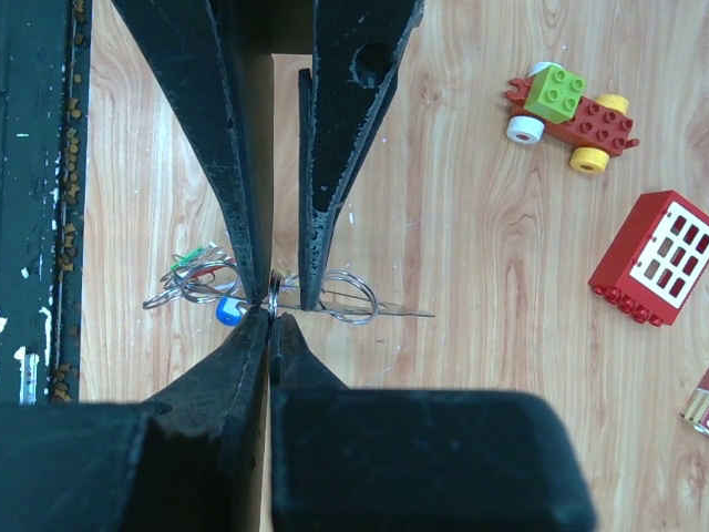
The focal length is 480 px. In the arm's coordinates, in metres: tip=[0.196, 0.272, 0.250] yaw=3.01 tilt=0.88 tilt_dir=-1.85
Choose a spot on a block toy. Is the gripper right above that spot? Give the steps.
Block toy: at (661, 249)
Going straight down, the gripper lands at: (235, 283)
Offset right in the image ≈ 0.352 m
Offset up in the image ≈ 0.024 m
Image right, in the arm's axes = (cos(yaw), sin(yaw)) = (cos(3.01), sin(3.01)) = (-0.991, 0.131)
Image up, in the arm's axes = (-sin(yaw), cos(yaw)) = (-0.131, -0.991)
Move = offset right · image right + offset up · image up = 0.352 · (-0.991, 0.131) + 0.024 · (-0.131, -0.991) = (-0.352, 0.022) m
Goal = tip + move = (0.196, 0.272) + (-0.352, 0.022) = (-0.156, 0.294) m
Length of the move = √((-0.352)² + 0.022²) = 0.353 m
Lined up (within 0.02 m)? 0.353 ≥ 0.02, so no
